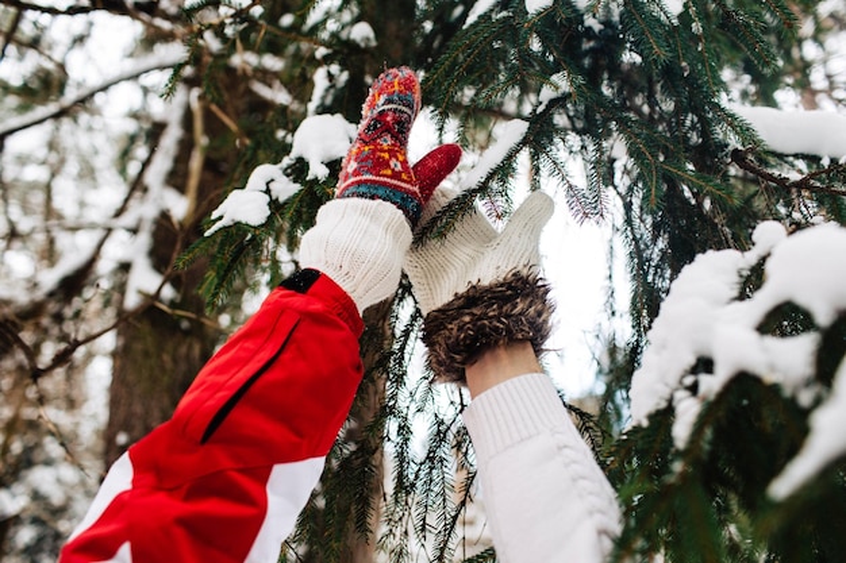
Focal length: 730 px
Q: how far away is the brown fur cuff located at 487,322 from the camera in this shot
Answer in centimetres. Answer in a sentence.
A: The estimated depth of the brown fur cuff located at 487,322 from the camera is 65.0 cm.
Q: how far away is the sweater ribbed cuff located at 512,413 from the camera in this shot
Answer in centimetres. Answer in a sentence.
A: The estimated depth of the sweater ribbed cuff located at 512,413 from the camera is 58.8 cm.
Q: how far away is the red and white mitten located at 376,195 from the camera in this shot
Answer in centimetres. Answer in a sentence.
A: The estimated depth of the red and white mitten located at 376,195 from the camera is 75.1 cm.
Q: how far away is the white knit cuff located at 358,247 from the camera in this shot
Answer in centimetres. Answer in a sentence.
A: The estimated depth of the white knit cuff located at 358,247 from the camera is 70.2 cm.
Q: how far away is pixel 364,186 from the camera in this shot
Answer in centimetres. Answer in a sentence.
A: The estimated depth of pixel 364,186 from the camera is 75.5 cm.
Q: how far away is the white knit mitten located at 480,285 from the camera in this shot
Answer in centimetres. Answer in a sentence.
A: The estimated depth of the white knit mitten located at 480,285 from the camera is 68.4 cm.
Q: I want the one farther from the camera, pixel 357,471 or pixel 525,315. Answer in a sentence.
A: Of pixel 357,471 and pixel 525,315, the more distant from the viewpoint is pixel 357,471.
